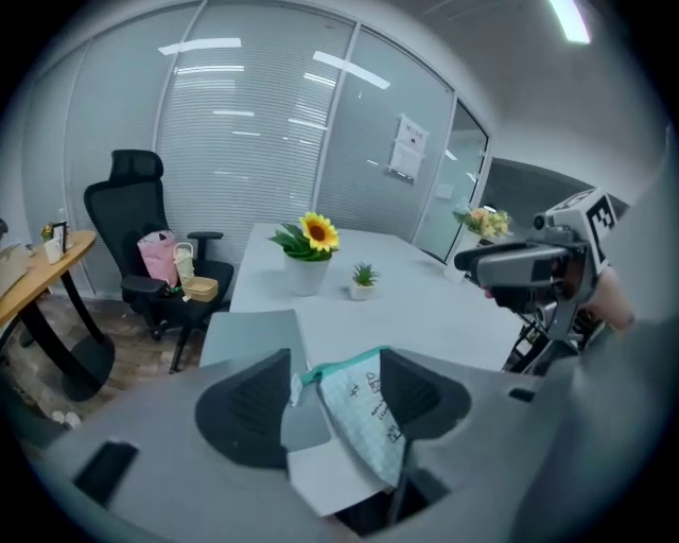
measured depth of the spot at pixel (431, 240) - 70.6 inches
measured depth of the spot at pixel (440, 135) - 42.5 inches
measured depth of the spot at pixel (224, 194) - 32.2 inches
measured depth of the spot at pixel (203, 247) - 33.7 inches
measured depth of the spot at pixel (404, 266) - 25.9 inches
